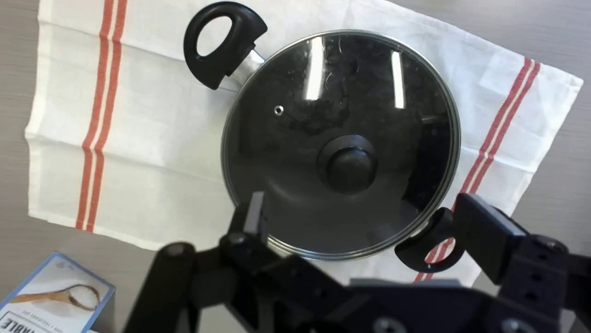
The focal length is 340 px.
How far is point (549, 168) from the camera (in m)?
0.498
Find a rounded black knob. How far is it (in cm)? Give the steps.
Position in the image: (352, 164)
Opposite edges: (326, 170), (375, 170)
Size in the image = 375 - 326 = 49 px
Actual size ≈ 5.2 cm
Distance from the camera = focal length * actual size / size in the image = 340 * 5.2 / 49 = 36.1 cm
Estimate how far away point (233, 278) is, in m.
0.113
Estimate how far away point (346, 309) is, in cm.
7.9
